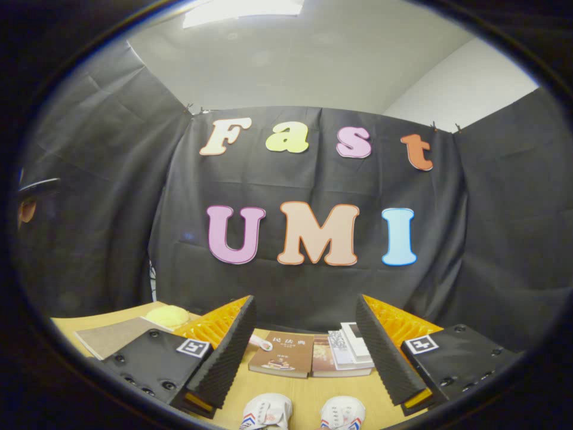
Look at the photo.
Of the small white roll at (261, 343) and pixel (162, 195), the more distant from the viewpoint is pixel (162, 195).
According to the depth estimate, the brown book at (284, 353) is 455 millimetres from the camera.
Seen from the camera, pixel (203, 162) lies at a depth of 1047 millimetres.
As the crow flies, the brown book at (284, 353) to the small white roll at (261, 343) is 84 millimetres.
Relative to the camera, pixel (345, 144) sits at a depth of 988 millimetres.
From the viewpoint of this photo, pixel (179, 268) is 890 millimetres away.
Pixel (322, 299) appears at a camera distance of 801 millimetres.
